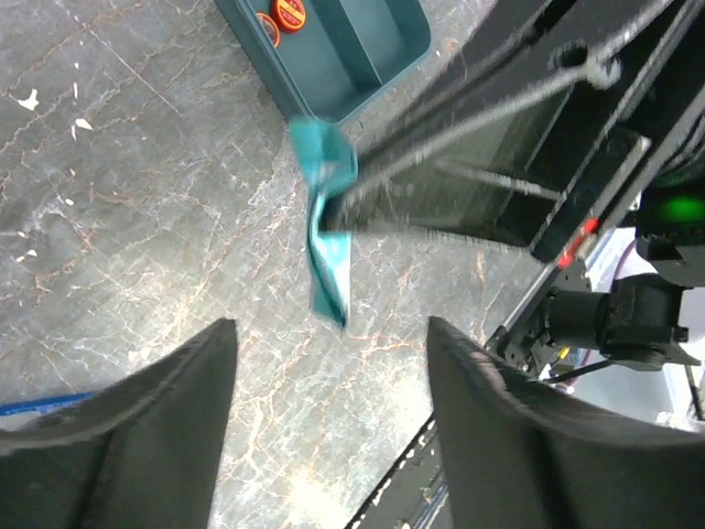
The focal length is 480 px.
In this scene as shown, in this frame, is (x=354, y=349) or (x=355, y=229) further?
(x=354, y=349)

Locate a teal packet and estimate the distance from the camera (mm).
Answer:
[333, 260], 143 mm

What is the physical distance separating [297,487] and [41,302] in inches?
8.25

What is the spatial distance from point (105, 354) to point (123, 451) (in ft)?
0.698

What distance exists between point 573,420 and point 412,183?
0.271ft

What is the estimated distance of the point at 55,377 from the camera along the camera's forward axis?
238mm

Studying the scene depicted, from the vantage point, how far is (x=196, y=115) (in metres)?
0.287

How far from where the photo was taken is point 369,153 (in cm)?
13.4

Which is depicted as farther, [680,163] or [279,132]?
[279,132]

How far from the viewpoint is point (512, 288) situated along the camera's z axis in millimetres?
513

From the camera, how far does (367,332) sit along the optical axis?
1.242 ft

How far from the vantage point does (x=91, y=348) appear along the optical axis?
249 millimetres

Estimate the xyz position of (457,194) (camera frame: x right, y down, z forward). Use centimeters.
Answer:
(3.3, -2.2, 15.3)

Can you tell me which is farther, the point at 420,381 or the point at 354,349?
the point at 420,381

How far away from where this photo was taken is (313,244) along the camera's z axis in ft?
0.452

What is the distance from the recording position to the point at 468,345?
113 mm

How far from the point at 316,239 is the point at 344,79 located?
0.258 meters

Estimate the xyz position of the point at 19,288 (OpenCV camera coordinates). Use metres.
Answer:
(-0.165, 0.012, 0.228)
